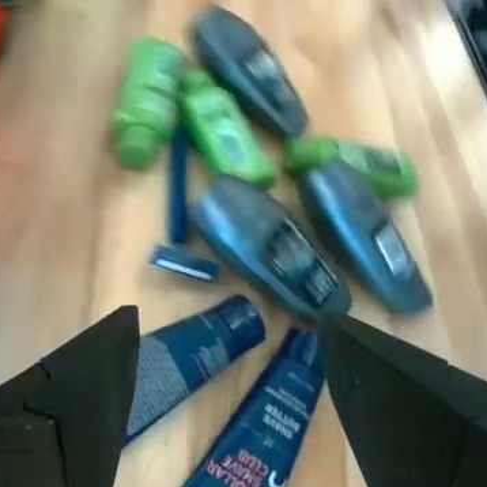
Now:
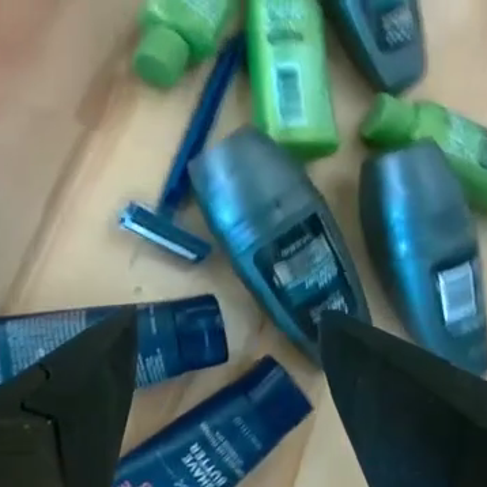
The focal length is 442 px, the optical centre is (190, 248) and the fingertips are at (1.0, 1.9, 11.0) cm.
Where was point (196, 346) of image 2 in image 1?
[244, 328]
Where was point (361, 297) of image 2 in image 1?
[330, 271]
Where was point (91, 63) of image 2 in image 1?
[84, 164]
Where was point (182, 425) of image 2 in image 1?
[252, 394]
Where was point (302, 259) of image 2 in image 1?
[287, 252]
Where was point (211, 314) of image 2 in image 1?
[242, 308]
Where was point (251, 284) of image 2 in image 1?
[260, 279]
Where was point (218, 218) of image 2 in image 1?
[222, 239]
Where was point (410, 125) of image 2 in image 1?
[316, 153]
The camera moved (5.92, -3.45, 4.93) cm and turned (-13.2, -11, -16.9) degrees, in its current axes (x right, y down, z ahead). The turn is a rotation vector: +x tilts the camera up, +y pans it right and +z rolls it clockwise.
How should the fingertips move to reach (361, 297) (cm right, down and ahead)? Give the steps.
Match in image 1: (330, 271)
Lens distortion: small
With the camera's turn undone = (330, 271) rotated by (13.2, 11, 16.9) degrees = (432, 224)
Shift in y = 224 - 297 = -73 px
Pixels from centre = 224 - 248 = -24 px
Depth = (focal length * move down - pixels from centre * move ahead) / shift = (442 * (-3.45) - (-24) * 4.93) / (-73) = (-1524.9 - (-118.32)) / (-73) = -1406.58 / (-73) = 19.3 cm
Right of the camera = (x - centre x) * depth / focal length = (361 - 190) * 19.3 / 442 = 7.5 cm
Down from the camera = (y - centre y) * depth / focal length = (297 - 248) * 19.3 / 442 = 2.1 cm
Offset = (right, down, depth) - fingertips = (7.5, 2.1, 19.3) - (1.0, 1.9, 11.0) = (6.5, 0.2, 8.3) cm
If I closed now, would that point be between the fingertips? no
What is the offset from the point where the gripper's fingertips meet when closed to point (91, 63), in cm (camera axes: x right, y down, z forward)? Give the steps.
Match in image 1: (84, 164)
Lens distortion: small
With the camera's turn undone = (84, 164) rotated by (13.2, 11, 16.9) degrees = (211, 39)
Shift in x = 211 - 91 = 120 px
Pixels from centre = 211 - 190 = 21 px
Depth = (focal length * move right - pixels from centre * move ahead) / shift = (442 * 5.92 - 21 * 4.93) / 120 = (2616.64 - 103.53) / 120 = 2513.11 / 120 = 20.9 cm
Right of the camera = (x - centre x) * depth / focal length = (91 - 190) * 20.9 / 442 = -4.7 cm
Down from the camera = (y - centre y) * depth / focal length = (63 - 248) * 20.9 / 442 = -8.7 cm
Offset = (right, down, depth) - fingertips = (-4.7, -8.7, 20.9) - (1.0, 1.9, 11.0) = (-5.7, -10.6, 9.9) cm
If I closed now, would that point be between the fingertips? no
